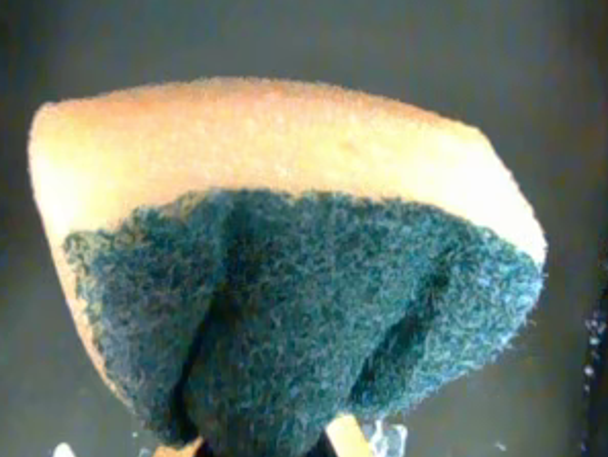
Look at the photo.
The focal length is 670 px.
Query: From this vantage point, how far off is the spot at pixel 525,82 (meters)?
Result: approximately 0.184 meters
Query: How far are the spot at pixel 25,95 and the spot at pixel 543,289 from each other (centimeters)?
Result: approximately 14.9 centimeters
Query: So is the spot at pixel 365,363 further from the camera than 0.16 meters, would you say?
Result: no
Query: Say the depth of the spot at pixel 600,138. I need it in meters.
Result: approximately 0.188 meters
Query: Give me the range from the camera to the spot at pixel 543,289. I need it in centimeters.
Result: approximately 18.9 centimeters
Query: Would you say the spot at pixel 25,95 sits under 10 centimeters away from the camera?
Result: no
